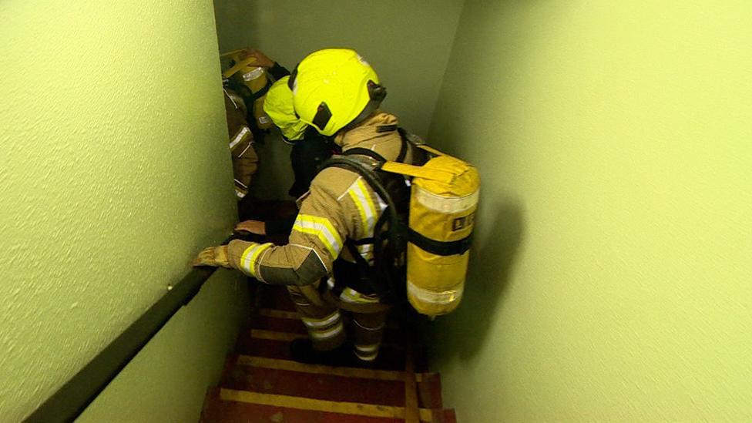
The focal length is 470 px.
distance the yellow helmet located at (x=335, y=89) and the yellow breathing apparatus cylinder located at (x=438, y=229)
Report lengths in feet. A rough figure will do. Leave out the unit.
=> 2
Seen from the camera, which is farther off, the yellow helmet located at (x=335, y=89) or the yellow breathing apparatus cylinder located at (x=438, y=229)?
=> yellow helmet
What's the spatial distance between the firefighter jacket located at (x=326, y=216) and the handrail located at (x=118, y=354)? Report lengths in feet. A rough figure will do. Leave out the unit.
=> 2
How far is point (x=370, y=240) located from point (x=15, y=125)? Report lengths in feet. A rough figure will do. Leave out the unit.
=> 4
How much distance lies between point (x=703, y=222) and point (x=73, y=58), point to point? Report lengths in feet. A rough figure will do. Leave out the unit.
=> 4
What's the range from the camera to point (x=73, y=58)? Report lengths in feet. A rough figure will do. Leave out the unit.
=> 3
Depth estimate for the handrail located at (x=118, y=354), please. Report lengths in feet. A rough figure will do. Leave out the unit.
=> 4
